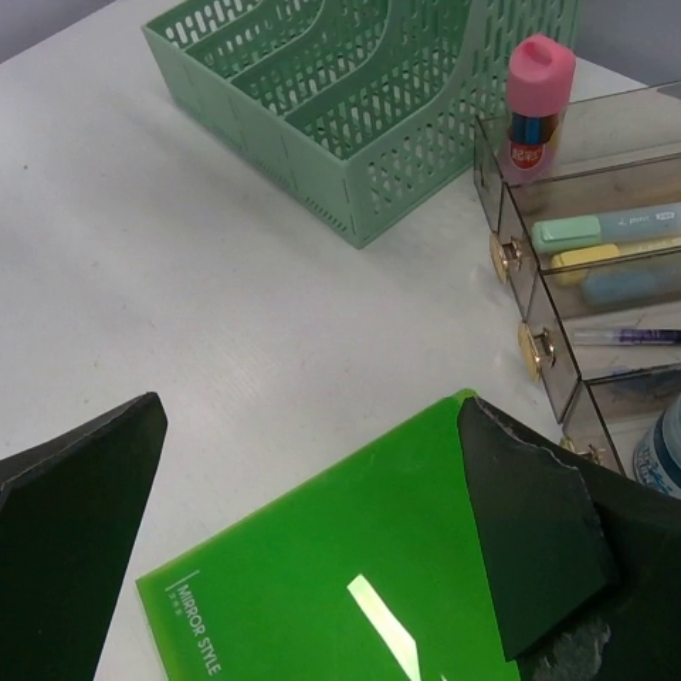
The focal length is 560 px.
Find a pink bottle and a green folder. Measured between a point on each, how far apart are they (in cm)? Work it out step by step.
Pink bottle: pixel (542, 64), depth ≈ 35.3 cm
Green folder: pixel (353, 578), depth ≈ 32.6 cm
Gap in the image plane ≈ 34.0 cm
Depth gap = 35.3 - 32.6 = 2.7 cm
Straight-line distance = sqrt(gap in the image plane^2 + depth gap^2) = sqrt(34.0^2 + 2.7^2) = 34.1 cm
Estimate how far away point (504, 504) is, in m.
0.113
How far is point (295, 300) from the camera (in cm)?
44.8
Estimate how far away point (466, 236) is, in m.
0.455
